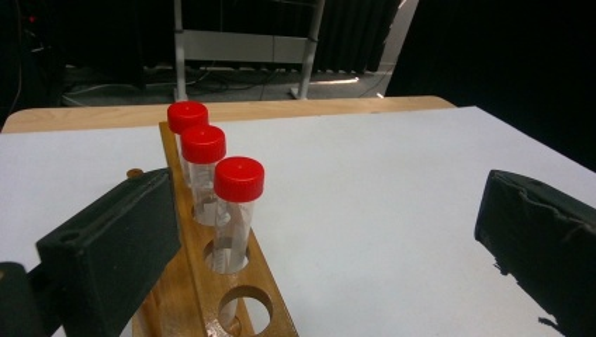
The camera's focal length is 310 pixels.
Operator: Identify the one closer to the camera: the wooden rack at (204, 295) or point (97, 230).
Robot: Point (97, 230), I think.
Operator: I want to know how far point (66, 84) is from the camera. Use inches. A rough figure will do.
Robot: Looks like 65 in.
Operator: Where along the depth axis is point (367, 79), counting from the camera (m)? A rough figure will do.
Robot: Its depth is about 2.62 m.
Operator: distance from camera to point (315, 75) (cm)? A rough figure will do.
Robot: Roughly 245 cm from the viewpoint.
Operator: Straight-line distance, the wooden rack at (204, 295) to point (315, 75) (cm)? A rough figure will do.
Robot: Approximately 247 cm.
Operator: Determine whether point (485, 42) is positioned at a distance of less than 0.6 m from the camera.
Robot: No
